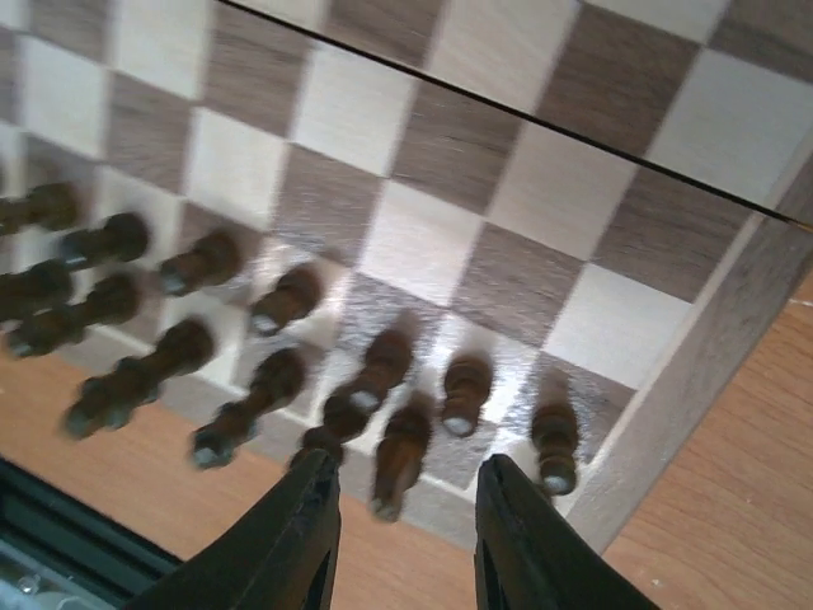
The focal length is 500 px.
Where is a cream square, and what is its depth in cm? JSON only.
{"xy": [357, 101], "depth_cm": 13.7}
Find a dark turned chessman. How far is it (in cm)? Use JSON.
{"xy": [108, 400], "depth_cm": 13.2}
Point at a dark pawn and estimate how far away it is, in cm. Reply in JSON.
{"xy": [111, 304], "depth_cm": 16.7}
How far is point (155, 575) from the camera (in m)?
0.27
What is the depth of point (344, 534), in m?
0.22
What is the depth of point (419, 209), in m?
0.14
